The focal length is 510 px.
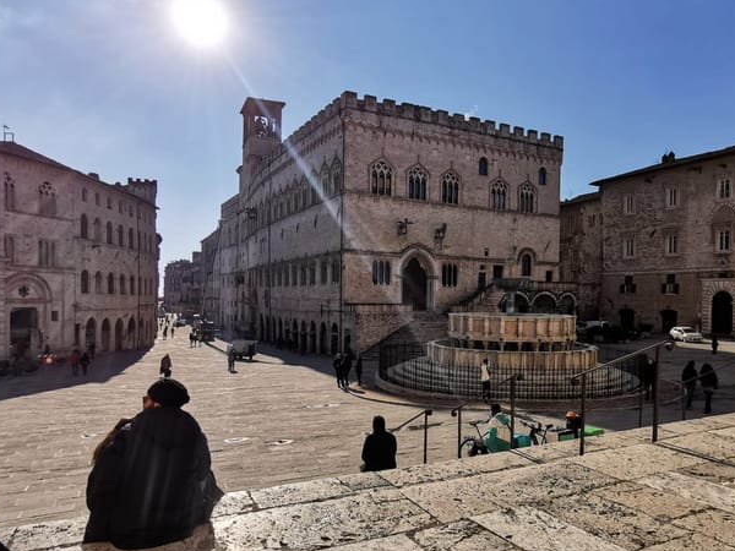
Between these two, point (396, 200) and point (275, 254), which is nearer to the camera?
point (396, 200)

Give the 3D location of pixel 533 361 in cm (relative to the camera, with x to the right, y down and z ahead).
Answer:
(569, 296, 1704)

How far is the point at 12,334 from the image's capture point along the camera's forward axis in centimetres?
2985

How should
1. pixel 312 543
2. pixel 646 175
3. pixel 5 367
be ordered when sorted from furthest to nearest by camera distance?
pixel 646 175, pixel 5 367, pixel 312 543

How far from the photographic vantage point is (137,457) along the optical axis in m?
3.31

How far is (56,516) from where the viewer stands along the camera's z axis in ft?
25.8

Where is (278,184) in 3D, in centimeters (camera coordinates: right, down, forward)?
(-754, -775, 4507)

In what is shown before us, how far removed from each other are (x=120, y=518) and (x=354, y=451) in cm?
835

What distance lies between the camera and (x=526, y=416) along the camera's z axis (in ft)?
41.9

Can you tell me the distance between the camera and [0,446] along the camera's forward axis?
12188 millimetres

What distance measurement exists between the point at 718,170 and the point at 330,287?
27.8 meters

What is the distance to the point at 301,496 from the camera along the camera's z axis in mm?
4102

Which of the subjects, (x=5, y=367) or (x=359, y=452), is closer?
(x=359, y=452)

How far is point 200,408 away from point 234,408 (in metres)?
1.09

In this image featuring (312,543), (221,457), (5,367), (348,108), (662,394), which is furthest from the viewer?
(348,108)

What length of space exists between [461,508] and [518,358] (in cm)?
1411

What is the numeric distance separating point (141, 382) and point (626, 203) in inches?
1467

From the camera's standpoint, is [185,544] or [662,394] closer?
[185,544]

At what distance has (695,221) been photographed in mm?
35936

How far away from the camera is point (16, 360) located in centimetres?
2764

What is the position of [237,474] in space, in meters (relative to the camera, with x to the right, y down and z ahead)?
(-2.45, 3.76, 9.53)

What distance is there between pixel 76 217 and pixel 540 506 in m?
36.2

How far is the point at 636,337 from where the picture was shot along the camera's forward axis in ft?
119
